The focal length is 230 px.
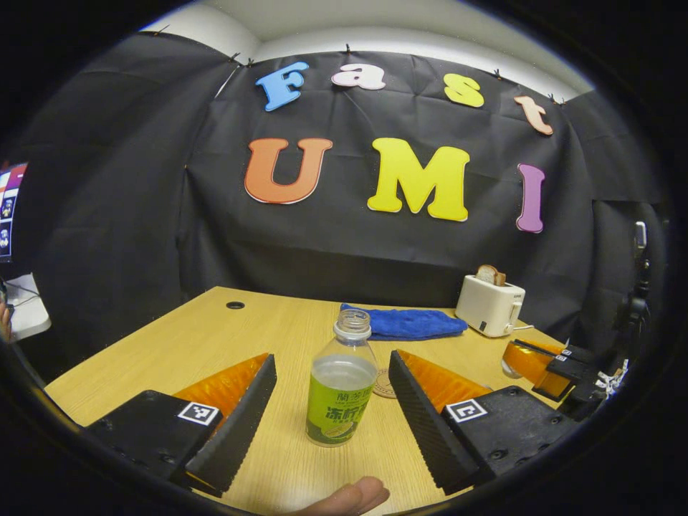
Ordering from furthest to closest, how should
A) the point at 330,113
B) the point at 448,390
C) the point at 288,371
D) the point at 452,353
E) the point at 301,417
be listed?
the point at 330,113 > the point at 452,353 > the point at 288,371 > the point at 301,417 > the point at 448,390

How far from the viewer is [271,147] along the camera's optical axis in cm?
69.6

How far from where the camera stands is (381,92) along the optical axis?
0.65 m

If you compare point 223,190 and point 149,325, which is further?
point 223,190

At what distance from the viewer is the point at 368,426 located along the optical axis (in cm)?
20.3

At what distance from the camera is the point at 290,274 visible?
715 mm

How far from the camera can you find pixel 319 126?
0.69 m

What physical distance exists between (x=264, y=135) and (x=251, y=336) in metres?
0.76

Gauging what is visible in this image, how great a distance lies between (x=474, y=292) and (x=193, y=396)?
0.71 meters

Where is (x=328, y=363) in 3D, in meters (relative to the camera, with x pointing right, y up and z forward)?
(-0.010, -0.086, 0.148)

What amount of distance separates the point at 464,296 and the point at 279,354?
0.58m

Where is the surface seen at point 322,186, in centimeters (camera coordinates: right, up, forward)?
(-6.5, 25.7, 69.3)

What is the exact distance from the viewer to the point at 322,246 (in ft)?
2.28

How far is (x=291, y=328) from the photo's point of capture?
471 millimetres

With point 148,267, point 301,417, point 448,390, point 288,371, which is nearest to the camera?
point 448,390

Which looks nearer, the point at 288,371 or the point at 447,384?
the point at 447,384

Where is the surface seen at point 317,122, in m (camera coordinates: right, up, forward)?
(-0.089, 0.560, 0.692)

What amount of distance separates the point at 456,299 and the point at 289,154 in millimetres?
819

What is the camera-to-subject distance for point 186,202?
67.7 cm

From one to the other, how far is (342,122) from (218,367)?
0.87 metres

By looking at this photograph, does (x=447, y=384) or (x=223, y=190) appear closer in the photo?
(x=447, y=384)

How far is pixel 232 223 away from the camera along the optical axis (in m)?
0.69

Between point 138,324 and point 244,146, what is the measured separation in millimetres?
812
